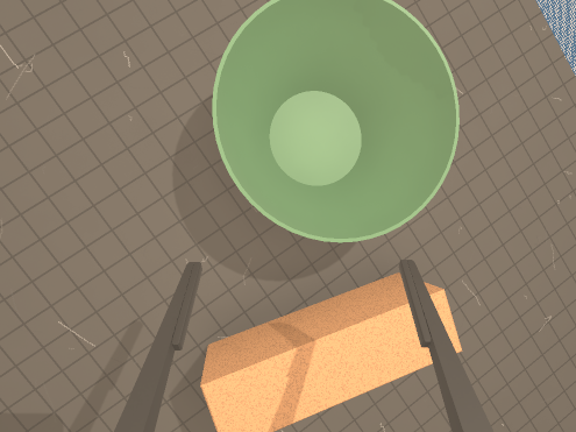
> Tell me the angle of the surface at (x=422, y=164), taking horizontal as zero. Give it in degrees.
65°.
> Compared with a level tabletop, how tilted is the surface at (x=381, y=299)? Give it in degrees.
90°.
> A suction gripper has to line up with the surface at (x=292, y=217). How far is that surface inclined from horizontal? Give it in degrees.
66°.
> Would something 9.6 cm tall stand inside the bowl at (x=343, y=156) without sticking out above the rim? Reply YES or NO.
NO.
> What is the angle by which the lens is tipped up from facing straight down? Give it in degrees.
8°.
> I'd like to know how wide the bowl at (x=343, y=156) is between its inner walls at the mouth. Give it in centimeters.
12.0 cm.
